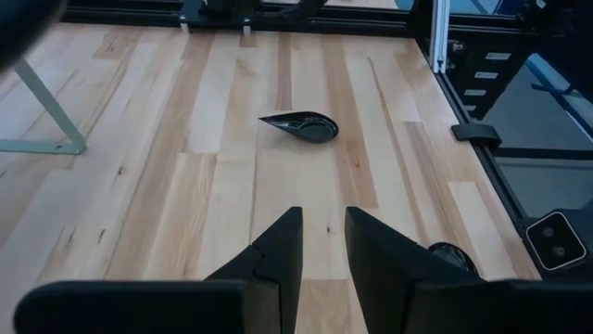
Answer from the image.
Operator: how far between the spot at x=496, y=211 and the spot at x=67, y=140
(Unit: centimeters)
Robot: 49.4 cm
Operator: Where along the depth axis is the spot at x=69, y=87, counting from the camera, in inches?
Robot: 16.1 in
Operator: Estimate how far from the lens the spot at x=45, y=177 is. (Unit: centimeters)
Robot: 31.4 cm
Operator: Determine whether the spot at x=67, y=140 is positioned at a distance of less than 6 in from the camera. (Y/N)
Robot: N
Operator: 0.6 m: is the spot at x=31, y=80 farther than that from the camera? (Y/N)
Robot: N
